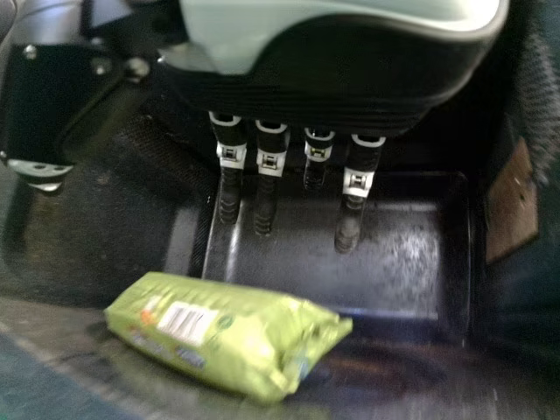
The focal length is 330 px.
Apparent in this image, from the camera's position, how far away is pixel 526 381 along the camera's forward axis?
115 millimetres

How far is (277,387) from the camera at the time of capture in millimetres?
112

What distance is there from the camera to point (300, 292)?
35.7 cm

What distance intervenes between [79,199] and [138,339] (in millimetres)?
138

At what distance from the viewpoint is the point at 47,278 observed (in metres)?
0.19

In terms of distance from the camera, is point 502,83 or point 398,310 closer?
point 502,83

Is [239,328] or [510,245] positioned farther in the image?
[510,245]

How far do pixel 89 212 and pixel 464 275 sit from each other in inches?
13.58

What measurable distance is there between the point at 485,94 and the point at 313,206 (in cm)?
23.0

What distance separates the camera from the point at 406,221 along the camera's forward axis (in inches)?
13.45

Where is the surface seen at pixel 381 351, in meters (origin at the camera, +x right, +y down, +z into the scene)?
(0.069, 0.130, 0.269)

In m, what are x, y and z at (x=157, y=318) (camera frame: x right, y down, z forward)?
(-0.073, 0.057, 0.149)

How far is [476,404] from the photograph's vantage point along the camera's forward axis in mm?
95

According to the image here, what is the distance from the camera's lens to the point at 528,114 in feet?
0.47

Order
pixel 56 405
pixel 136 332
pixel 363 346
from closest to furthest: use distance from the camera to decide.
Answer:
pixel 56 405 < pixel 136 332 < pixel 363 346

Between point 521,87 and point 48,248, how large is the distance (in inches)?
12.81

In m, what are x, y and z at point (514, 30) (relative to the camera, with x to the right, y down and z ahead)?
(0.114, -0.095, 0.140)

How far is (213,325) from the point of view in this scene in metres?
0.13

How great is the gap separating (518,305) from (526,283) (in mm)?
18

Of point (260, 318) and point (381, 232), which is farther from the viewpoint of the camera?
point (381, 232)

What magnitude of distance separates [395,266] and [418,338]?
0.08 metres

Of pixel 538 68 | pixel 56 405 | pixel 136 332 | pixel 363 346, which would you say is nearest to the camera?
pixel 56 405

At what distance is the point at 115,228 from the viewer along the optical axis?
26.8cm
